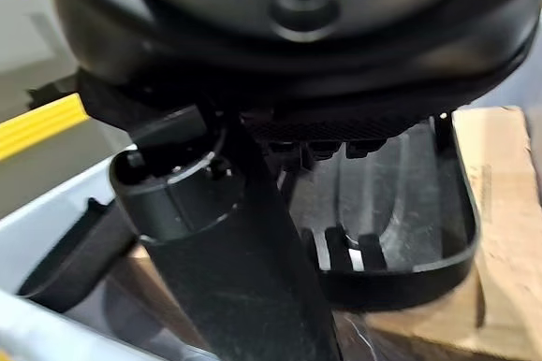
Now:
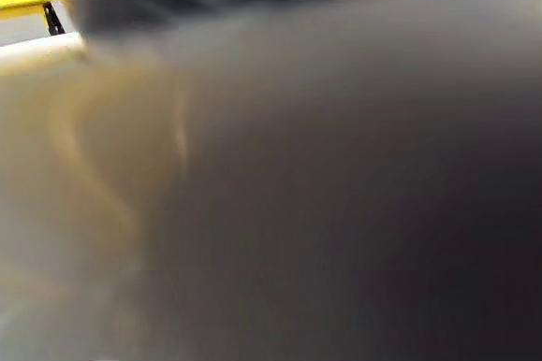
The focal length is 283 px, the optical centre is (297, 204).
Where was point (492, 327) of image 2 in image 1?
out of view
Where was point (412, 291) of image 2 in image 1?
out of view
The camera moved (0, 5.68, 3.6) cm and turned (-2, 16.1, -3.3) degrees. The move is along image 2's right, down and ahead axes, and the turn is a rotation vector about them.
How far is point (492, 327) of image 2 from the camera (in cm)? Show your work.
Same point in image 1: out of view, so can't triangulate
Estimated depth ≈ 6.0 cm
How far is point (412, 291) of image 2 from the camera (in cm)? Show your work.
Same point in image 1: out of view, so can't triangulate
Estimated depth ≈ 6.6 cm
